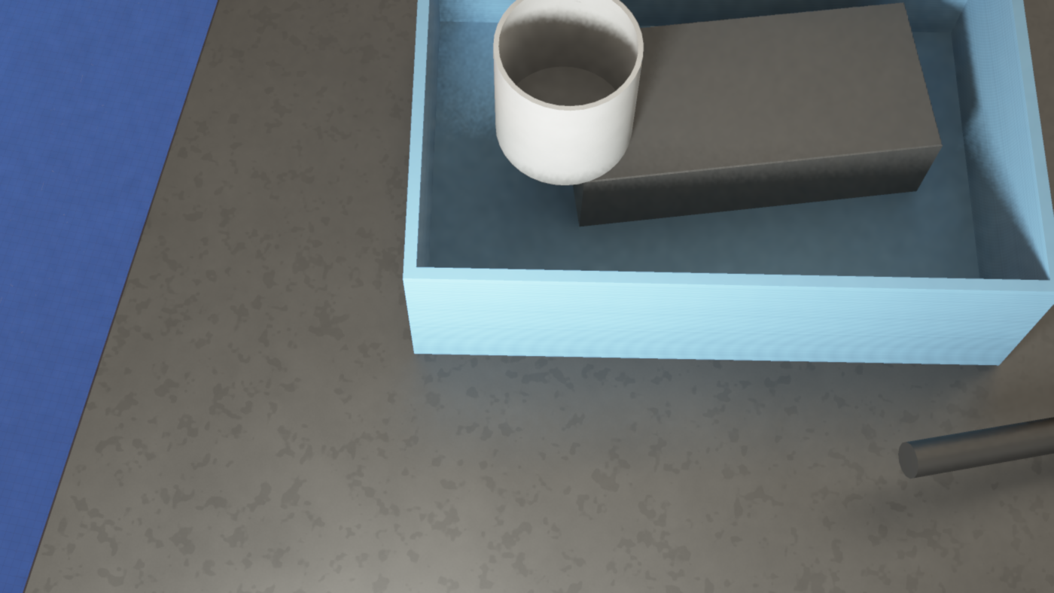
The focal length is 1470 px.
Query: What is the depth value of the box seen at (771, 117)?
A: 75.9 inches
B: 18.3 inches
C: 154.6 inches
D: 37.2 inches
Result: D
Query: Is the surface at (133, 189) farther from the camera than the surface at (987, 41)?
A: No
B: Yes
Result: B
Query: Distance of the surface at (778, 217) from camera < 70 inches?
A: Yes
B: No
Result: A
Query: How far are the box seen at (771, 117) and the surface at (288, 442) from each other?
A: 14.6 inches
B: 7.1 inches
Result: A
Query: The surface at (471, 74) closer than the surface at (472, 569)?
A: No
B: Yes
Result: A
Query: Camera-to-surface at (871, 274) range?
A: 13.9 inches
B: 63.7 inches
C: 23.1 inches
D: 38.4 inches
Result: D
